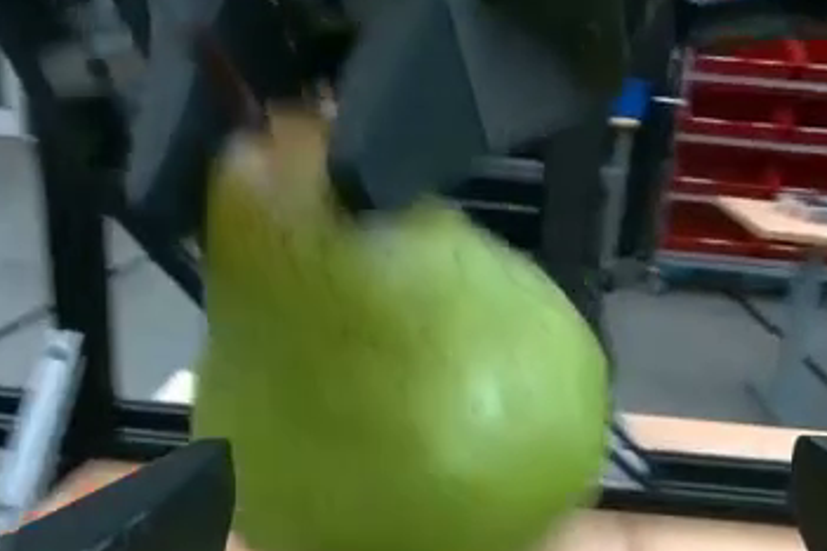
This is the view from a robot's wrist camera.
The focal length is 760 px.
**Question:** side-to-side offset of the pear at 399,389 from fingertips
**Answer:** Left: 0.6 inches

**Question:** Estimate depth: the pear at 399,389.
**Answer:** 4.3 inches

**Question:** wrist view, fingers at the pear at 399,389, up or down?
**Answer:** Up

